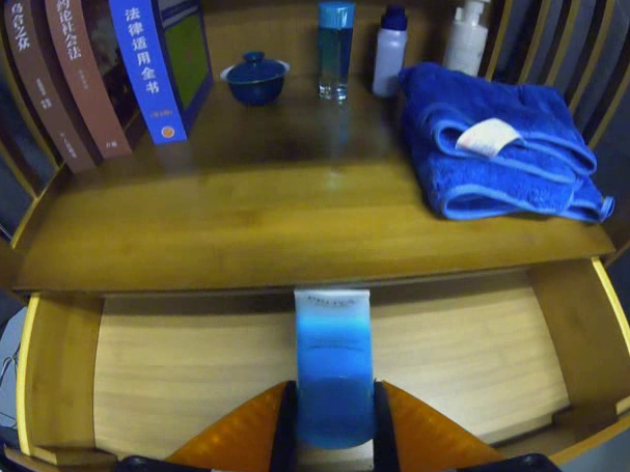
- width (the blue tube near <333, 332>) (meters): 0.033
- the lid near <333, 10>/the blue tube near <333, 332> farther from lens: lid
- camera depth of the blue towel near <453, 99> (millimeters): 226
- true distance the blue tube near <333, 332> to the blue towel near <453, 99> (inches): 8.4
